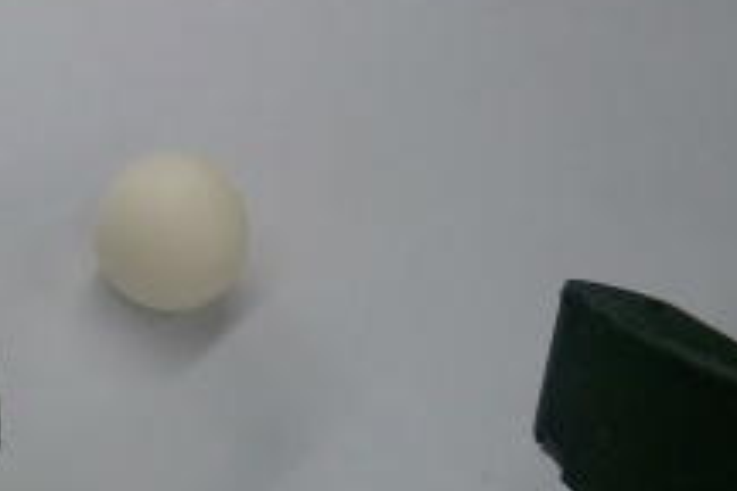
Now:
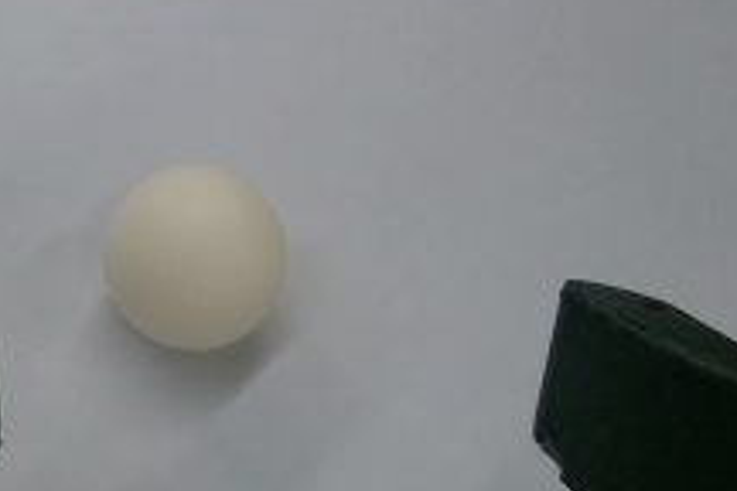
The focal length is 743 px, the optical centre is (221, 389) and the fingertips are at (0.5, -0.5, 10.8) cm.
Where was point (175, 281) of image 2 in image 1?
[155, 250]
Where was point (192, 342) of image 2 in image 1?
[173, 307]
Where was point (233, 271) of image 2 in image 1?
[205, 243]
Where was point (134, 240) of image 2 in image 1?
[119, 218]
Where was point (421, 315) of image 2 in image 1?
[379, 290]
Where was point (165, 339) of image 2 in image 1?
[150, 305]
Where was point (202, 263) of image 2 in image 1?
[178, 234]
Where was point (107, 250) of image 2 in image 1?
[96, 228]
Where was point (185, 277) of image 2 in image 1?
[164, 247]
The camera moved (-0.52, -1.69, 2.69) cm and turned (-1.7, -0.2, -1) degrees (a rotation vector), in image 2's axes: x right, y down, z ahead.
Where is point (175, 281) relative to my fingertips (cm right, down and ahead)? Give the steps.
Match in image 1: (155, 250)
Lens distortion: small
Corrected for the turn = (155, 250) rotated by (1.7, 0.2, 1) degrees = (160, 226)
Parallax in y = 226 - 281 = -55 px
Pixels from centre = 226 - 389 = -163 px
Depth = (focal length * move down - pixels from centre * move ahead) / parallax = (743 * (-1.69) - (-163) * 2.69) / (-55) = (-1255.67 - (-438.47)) / (-55) = -817.2 / (-55) = 14.9 cm
Right of the camera = (x - centre x) * depth / focal length = (175 - 221) * 14.9 / 743 = -0.9 cm
Down from the camera = (y - centre y) * depth / focal length = (281 - 389) * 14.9 / 743 = -2.2 cm
From the fingertips = (right, down, depth) - fingertips = (-0.9, -2.2, 14.9) - (0.5, -0.5, 10.8) = (-1.4, -1.7, 4.1) cm
Between the fingers? no
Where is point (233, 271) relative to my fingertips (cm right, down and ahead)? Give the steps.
Match in image 1: (205, 243)
Lens distortion: small
Corrected for the turn = (205, 243) rotated by (1.7, 0.2, 1) degrees = (210, 220)
Parallax in y = 220 - 271 = -51 px
Pixels from centre = 220 - 389 = -169 px
Depth = (focal length * move down - pixels from centre * move ahead) / parallax = (743 * (-1.69) - (-169) * 2.69) / (-51) = (-1255.67 - (-454.61)) / (-51) = -801.06 / (-51) = 15.7 cm
Right of the camera = (x - centre x) * depth / focal length = (233 - 221) * 15.7 / 743 = 0.3 cm
Down from the camera = (y - centre y) * depth / focal length = (271 - 389) * 15.7 / 743 = -2.5 cm
From the fingertips = (right, down, depth) - fingertips = (0.3, -2.5, 15.7) - (0.5, -0.5, 10.8) = (-0.2, -2.0, 4.9) cm
Between the fingers? no
